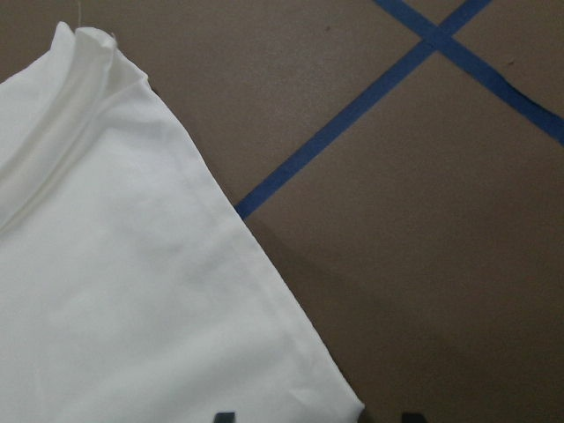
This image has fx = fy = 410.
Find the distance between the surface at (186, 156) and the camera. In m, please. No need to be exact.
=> 0.24 m
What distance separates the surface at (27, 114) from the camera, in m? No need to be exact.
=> 0.29 m
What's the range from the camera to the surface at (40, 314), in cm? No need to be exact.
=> 24 cm
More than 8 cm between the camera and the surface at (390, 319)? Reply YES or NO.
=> YES
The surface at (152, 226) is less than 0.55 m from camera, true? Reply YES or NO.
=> YES
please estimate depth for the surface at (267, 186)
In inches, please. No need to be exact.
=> 9 in
